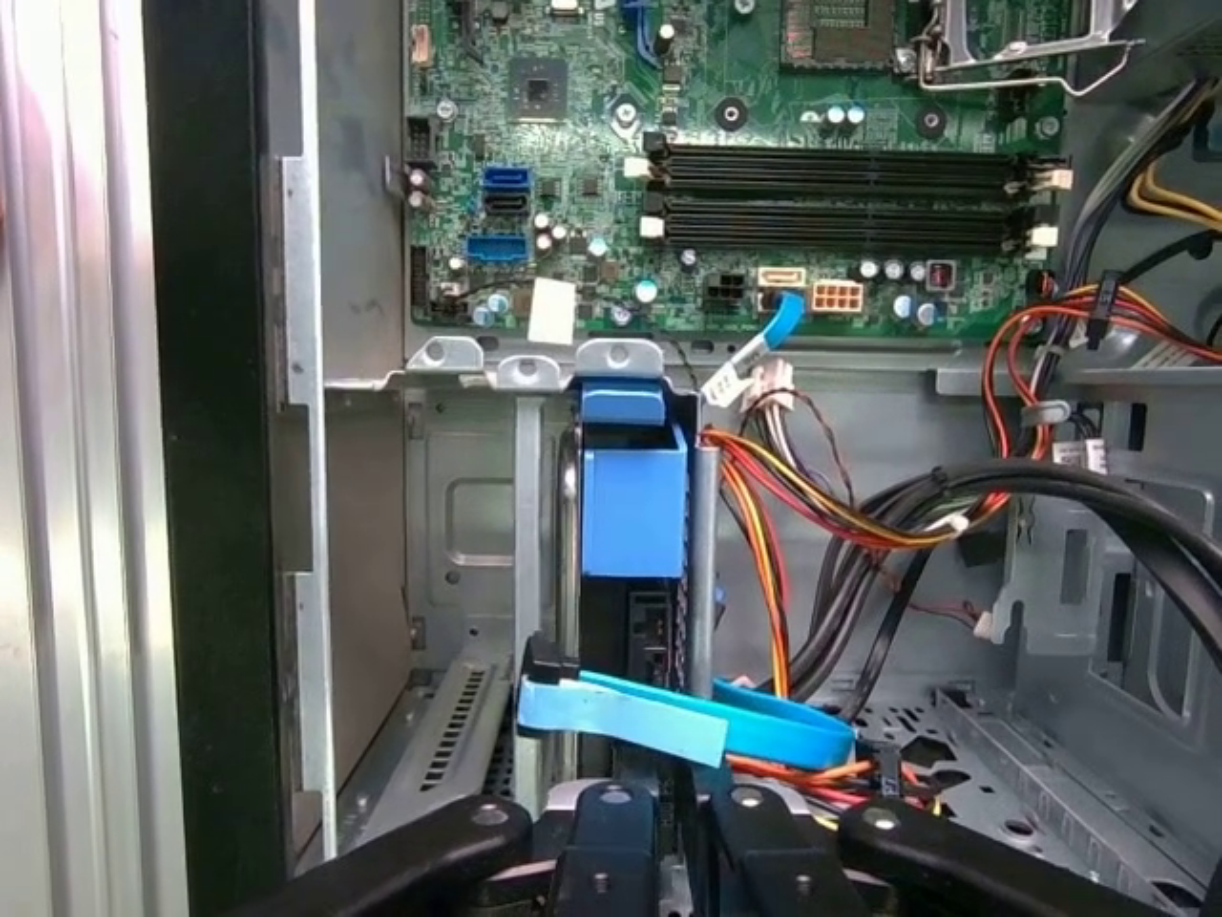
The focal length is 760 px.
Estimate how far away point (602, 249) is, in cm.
28.7
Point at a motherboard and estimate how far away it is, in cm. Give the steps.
Location: (680, 161)
Edges: (403, 163), (1068, 171)
Apparent size = sqrt((1068 - 403)**2 + (171 - 163)**2) = 665 px
Real size ~ 24.5 cm
Depth = focal length * real size / apparent size = 760 * 24.5 / 665 = 28.0 cm
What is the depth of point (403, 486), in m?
0.312
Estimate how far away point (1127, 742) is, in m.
0.249
